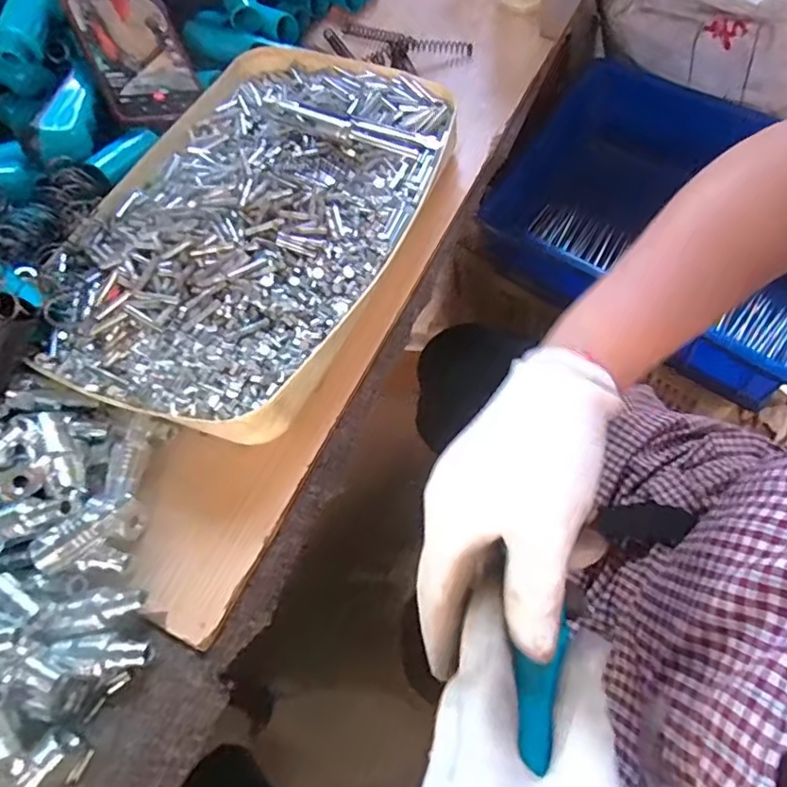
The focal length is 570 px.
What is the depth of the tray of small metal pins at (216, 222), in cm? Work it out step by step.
Edge pixels: (348, 60), (136, 412)
Real size ≈ 31.2 cm
Size in the image = √((348 − 136)² + (412 − 60)²) = 411 px
Depth = focal length × real size ÷ size in the image = 570 × 31.2 ÷ 411 = 43.3 cm
